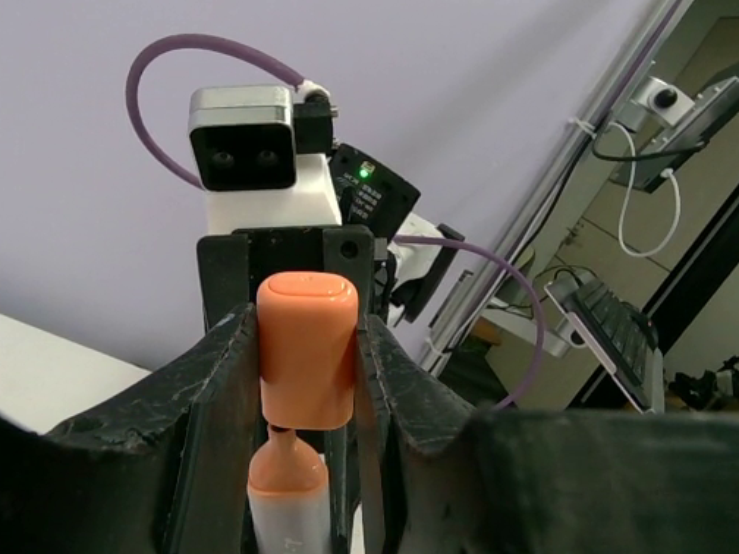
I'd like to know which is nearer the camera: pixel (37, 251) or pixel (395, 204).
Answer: pixel (395, 204)
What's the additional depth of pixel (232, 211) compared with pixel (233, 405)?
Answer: about 14.0 cm
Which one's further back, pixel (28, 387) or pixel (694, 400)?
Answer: pixel (694, 400)
